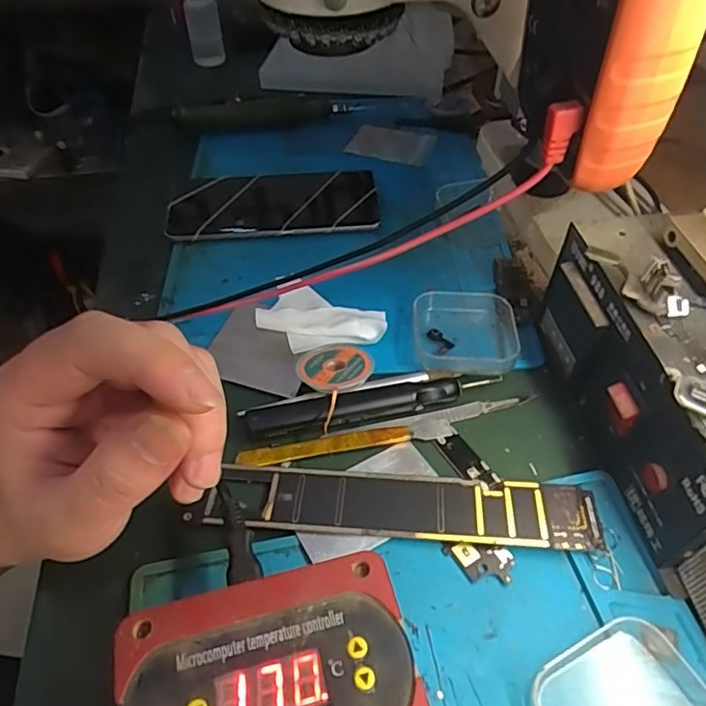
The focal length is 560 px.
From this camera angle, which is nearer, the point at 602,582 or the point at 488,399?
the point at 602,582

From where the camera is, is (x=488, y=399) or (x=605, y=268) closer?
(x=605, y=268)

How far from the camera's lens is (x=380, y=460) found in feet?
1.024

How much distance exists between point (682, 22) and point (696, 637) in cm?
24.7

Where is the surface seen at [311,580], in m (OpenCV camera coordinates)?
(-0.016, 0.086, 0.212)

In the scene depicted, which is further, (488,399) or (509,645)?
(488,399)

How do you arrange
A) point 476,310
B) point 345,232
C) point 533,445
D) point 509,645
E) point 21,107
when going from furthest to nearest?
point 21,107 → point 345,232 → point 476,310 → point 533,445 → point 509,645

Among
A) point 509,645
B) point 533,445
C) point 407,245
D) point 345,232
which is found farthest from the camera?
point 345,232

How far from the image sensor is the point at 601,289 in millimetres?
286

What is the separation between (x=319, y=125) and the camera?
0.542 m

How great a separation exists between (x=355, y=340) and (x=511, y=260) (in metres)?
0.136

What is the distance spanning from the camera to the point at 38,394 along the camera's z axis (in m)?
0.173

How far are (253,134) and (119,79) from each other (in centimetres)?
59.1

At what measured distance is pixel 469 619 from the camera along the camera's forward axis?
256mm

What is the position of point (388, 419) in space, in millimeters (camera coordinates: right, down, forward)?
(21, 38, 326)

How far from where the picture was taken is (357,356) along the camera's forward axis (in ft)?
1.120

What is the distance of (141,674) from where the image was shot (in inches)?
7.58

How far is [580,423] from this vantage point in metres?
0.325

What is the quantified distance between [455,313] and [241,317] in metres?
0.142

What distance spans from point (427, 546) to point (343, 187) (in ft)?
0.937

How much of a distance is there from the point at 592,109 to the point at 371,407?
183mm

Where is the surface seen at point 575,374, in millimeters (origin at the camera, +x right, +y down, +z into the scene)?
(121, 12, 308)

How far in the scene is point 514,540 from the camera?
0.272 m
